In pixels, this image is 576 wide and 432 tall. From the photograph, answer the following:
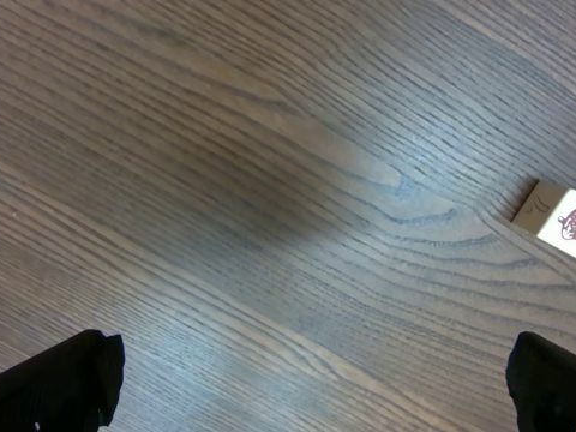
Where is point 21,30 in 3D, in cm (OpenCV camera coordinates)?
(-14.9, -10.4, 22.1)

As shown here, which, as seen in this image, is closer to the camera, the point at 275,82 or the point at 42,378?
the point at 42,378

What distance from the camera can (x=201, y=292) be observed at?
253 mm

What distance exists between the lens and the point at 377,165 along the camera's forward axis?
9.02 inches

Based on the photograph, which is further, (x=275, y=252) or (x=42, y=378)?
(x=275, y=252)

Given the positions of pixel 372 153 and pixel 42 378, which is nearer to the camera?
pixel 42 378

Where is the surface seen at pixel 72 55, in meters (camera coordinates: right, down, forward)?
(-0.122, -0.091, 0.223)

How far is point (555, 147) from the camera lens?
0.728 ft

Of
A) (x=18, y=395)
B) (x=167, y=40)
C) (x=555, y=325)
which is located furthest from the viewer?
(x=555, y=325)

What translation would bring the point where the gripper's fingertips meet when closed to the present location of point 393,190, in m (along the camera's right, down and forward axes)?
(0.061, -0.049, 0.137)

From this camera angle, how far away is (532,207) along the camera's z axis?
219 mm

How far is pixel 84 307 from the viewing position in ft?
0.851

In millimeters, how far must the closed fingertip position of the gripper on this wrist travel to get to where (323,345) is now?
172

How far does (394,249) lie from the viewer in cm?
24.1

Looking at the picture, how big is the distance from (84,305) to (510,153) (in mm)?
283

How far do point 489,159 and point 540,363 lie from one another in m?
0.173

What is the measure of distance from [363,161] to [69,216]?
0.603ft

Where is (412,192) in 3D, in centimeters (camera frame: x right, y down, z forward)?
(7.5, -1.4, 23.2)

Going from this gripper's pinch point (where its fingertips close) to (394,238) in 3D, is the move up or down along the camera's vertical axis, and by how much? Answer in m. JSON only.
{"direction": "up", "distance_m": 0.020}

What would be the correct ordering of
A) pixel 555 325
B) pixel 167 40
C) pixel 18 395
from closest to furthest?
pixel 18 395
pixel 167 40
pixel 555 325

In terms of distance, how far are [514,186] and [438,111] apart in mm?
66

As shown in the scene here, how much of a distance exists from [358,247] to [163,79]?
0.151 metres

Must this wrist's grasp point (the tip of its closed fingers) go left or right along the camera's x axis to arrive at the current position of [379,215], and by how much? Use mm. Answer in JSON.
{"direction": "right", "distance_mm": 54}

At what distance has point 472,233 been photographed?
0.776 feet

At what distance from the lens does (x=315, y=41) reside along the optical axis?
0.215 meters

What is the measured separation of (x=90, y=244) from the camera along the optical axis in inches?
9.78

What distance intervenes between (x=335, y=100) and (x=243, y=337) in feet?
0.531
